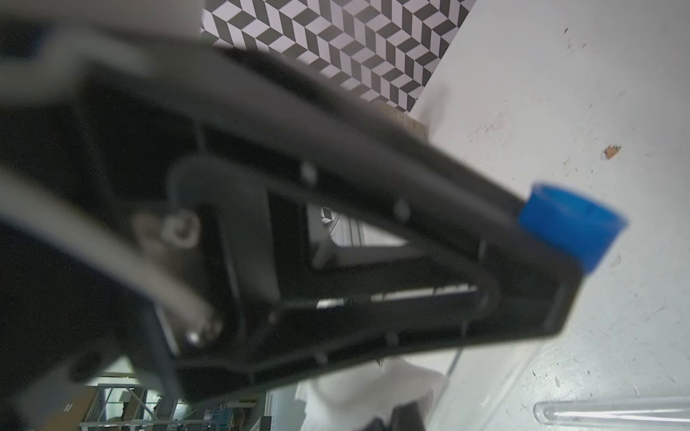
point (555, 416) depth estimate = 17.6cm
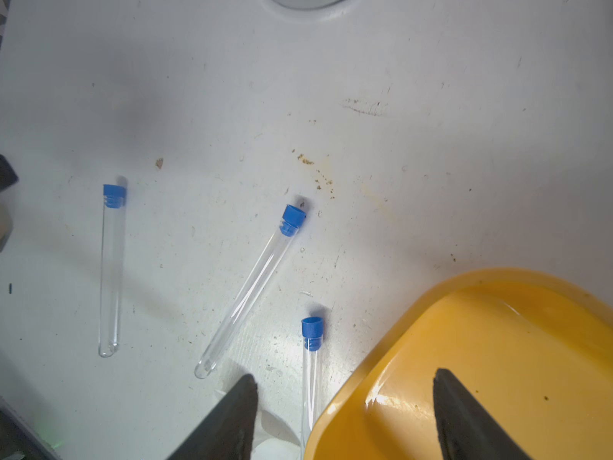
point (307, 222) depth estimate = 20.3cm
